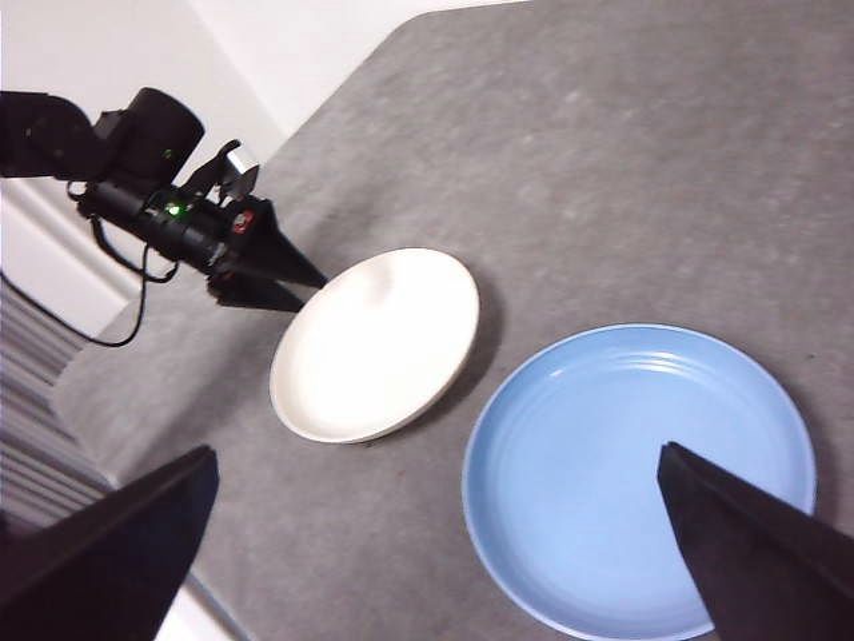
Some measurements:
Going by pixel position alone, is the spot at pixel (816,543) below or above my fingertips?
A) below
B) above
A
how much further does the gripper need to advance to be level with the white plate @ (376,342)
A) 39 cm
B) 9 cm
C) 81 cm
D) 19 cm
A
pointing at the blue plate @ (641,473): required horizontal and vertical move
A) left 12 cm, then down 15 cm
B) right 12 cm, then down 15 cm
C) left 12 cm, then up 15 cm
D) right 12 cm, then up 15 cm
B
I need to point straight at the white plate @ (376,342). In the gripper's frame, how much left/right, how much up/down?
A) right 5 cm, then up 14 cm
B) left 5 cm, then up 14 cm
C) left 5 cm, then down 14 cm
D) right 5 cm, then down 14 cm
C
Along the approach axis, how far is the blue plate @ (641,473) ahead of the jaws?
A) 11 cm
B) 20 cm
B
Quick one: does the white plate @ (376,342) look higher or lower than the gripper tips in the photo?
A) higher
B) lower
A
